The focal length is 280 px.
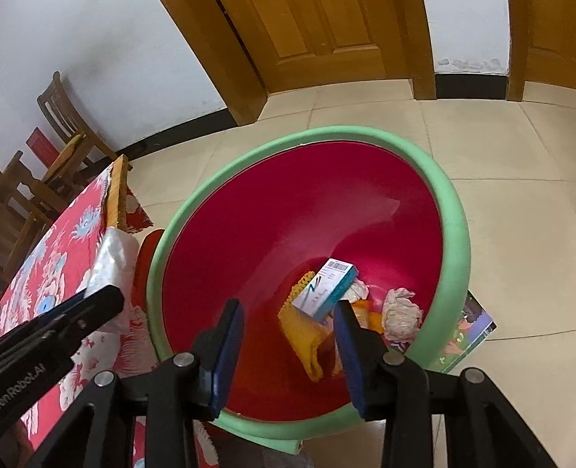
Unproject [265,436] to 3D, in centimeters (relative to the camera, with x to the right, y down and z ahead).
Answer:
(-1.3, 11.0, 12.1)

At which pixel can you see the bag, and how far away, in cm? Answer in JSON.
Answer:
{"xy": [114, 257], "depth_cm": 16.0}

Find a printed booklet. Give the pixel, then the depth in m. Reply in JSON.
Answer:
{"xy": [472, 330], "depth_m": 0.303}

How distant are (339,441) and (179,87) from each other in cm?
154.8

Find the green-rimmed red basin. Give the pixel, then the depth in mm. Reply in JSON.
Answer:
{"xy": [454, 217], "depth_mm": 122}

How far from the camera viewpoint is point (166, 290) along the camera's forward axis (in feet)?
0.739

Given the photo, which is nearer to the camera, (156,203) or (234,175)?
(234,175)

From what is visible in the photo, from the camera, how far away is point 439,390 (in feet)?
0.212

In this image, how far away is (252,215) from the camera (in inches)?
11.61

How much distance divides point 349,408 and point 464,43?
119.6cm

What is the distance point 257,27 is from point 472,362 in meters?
1.540

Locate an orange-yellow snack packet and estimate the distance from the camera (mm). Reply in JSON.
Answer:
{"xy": [305, 339], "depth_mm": 319}

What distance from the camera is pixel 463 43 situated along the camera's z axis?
27.80 inches

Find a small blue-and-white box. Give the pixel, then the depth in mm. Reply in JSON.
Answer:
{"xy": [328, 287], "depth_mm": 352}

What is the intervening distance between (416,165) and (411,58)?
3.539 ft

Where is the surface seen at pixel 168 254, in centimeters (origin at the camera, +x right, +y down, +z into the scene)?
(-11.0, 1.9, 23.7)

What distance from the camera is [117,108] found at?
4.343ft

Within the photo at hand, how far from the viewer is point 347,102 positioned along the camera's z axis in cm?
114.1

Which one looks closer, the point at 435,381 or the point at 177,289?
the point at 435,381

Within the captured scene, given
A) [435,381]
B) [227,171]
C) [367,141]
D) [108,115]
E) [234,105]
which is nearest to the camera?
[435,381]

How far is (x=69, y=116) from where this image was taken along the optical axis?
1.233m

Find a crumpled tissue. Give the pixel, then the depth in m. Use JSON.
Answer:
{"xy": [402, 312], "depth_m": 0.303}

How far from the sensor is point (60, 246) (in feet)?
0.983
